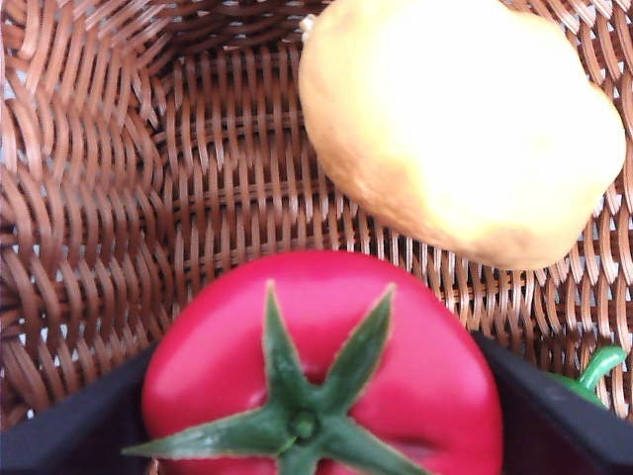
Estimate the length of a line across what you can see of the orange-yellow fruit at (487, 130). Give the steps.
Real size ≈ 8.7 cm
Endpoints: (301, 58), (613, 180)
Apparent size = √((613 − 301)² + (180 − 58)²) = 335 px
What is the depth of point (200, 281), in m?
0.16
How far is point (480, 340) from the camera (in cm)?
11.3
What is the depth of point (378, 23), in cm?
10.1
